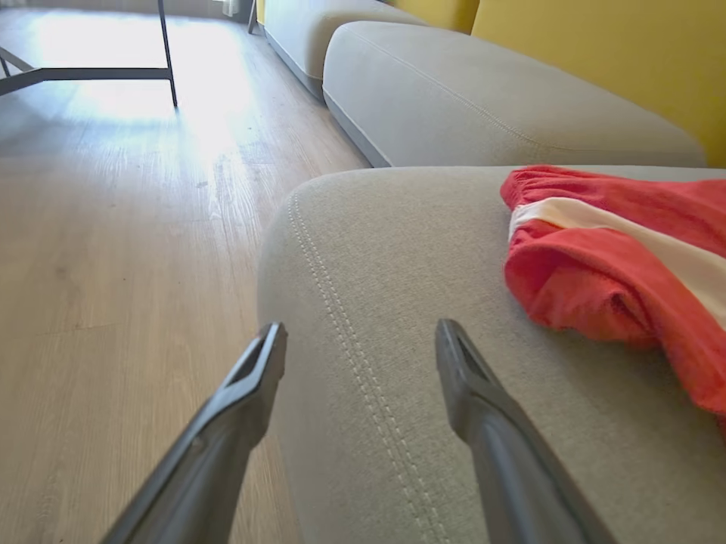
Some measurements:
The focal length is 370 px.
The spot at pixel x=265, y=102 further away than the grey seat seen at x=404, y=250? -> Yep
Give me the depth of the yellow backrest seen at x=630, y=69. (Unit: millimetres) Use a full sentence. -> In this image, the depth of the yellow backrest seen at x=630, y=69 is roughly 924 mm.
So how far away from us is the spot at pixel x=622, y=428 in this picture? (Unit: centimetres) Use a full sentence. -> From the viewpoint of this photo, the spot at pixel x=622, y=428 is 17 cm away.
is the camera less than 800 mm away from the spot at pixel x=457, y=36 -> Nope
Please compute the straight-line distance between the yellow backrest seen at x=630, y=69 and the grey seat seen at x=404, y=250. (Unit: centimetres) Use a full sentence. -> The yellow backrest seen at x=630, y=69 and the grey seat seen at x=404, y=250 are 105 cm apart.
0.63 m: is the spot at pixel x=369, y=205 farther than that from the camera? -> Nope
